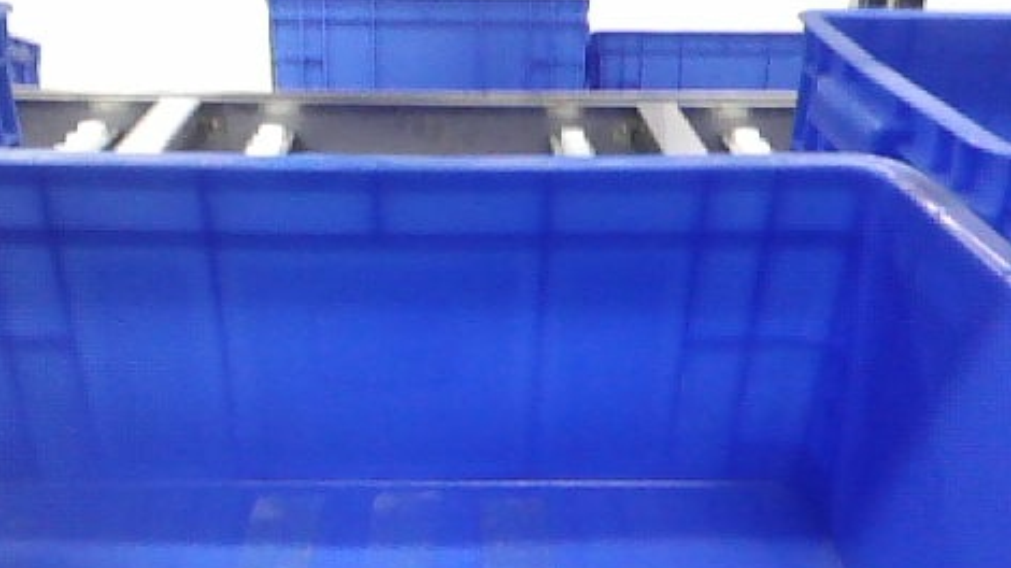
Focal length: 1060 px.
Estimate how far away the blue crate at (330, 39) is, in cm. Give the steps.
True span ≈ 43.1 cm
Edge pixels: (272, 43), (586, 43)
Apparent span = 586 - 272 = 314 px
Depth = focal length * true span / apparent span = 1060 * 43.1 / 314 = 145.5 cm
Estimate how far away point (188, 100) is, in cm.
108.8
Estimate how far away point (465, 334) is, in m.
0.46
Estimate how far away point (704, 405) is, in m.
0.48
